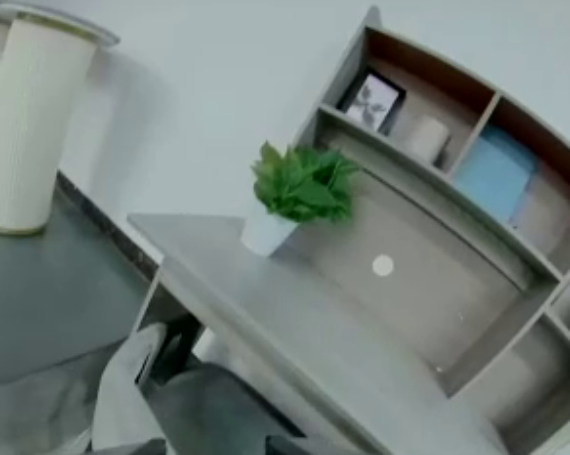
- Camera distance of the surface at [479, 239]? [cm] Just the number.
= 66
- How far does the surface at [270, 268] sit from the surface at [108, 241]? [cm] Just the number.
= 88
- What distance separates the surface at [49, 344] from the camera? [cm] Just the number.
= 54
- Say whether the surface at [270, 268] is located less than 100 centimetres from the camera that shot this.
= yes
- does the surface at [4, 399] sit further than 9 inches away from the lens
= yes
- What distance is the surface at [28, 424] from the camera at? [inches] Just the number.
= 18
